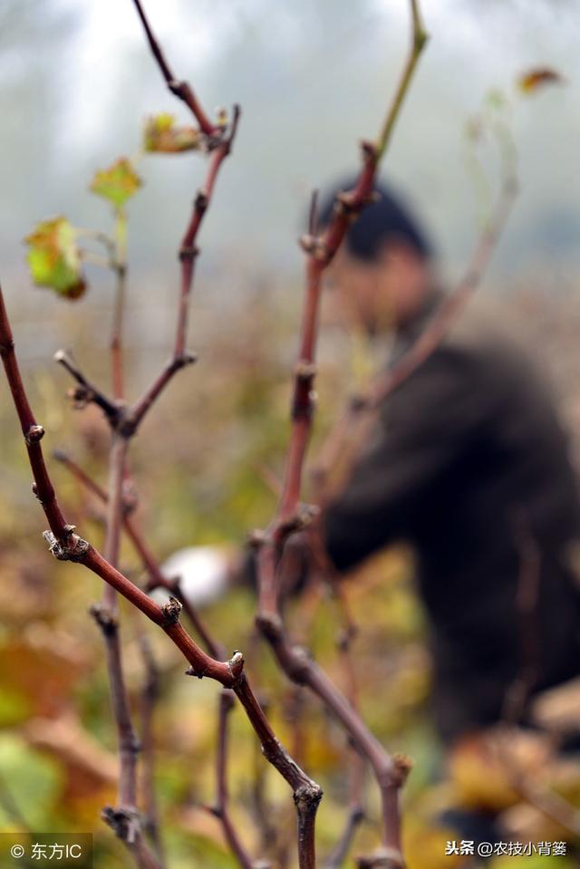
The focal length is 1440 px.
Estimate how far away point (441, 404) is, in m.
2.285
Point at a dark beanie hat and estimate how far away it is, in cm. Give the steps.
Pixel: (378, 224)
Edges: (321, 203), (430, 246)
Span in the image = √((430 - 321)² + (246 - 203)²) = 117 px
True span ≈ 20.0 cm
Distance = focal length × true span / span in the image = 1440 × 20.0 / 117 = 246.2 cm
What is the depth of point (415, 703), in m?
2.793
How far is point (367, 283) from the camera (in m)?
2.449
